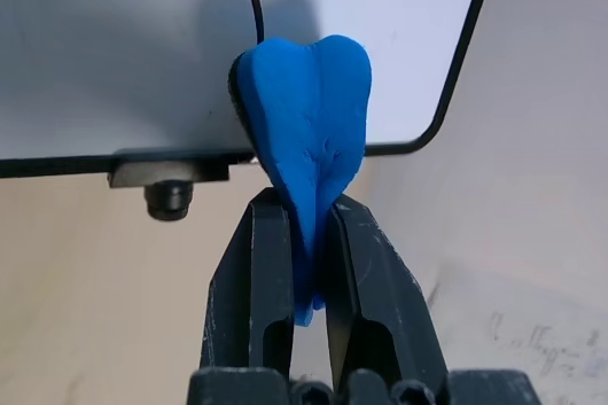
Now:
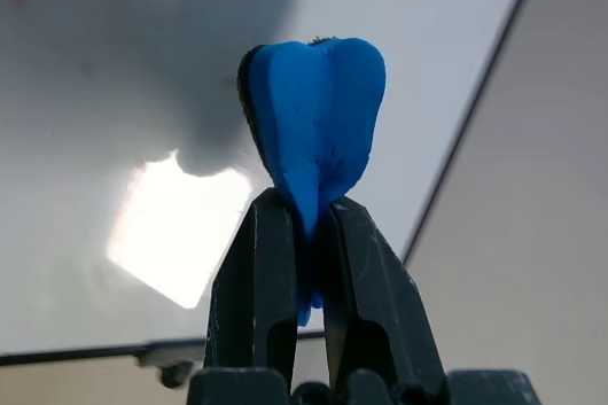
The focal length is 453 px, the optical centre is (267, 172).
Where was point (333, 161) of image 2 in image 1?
moved
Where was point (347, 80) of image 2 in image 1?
moved
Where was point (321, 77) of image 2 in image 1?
moved
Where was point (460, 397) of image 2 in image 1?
on the gripper
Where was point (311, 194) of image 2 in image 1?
moved
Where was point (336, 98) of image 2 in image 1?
moved
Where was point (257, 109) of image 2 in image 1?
on the gripper
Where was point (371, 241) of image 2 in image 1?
on the gripper
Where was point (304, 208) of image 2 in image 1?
moved
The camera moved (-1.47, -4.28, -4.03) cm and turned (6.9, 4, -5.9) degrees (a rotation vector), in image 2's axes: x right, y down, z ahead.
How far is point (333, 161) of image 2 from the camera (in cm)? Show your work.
Same point in image 1: it moved, so can't triangulate
Depth by eye ~ 11.4 cm
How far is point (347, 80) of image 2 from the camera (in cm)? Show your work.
Same point in image 1: it moved, so can't triangulate
Depth by eye ~ 11.0 cm
